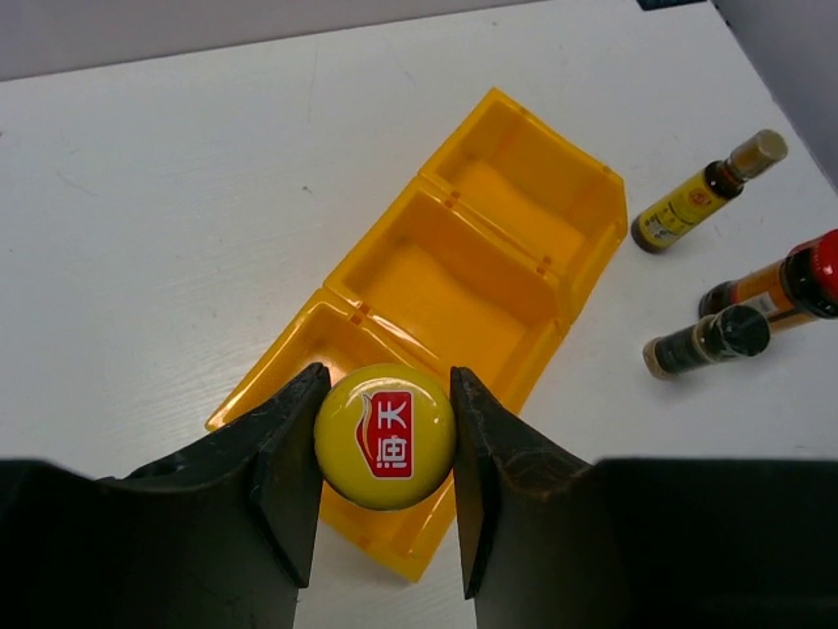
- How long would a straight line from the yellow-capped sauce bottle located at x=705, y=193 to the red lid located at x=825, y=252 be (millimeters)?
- Estimated: 98 millimeters.
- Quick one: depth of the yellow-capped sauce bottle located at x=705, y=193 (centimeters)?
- Approximately 43 centimeters.
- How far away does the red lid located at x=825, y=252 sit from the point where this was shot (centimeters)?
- Looks like 39 centimeters.
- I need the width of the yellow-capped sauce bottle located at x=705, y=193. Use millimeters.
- About 36 millimeters across.
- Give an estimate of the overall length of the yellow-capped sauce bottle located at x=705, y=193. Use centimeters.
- 15 centimeters.
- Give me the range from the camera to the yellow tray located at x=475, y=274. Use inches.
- I'd say 18 inches.
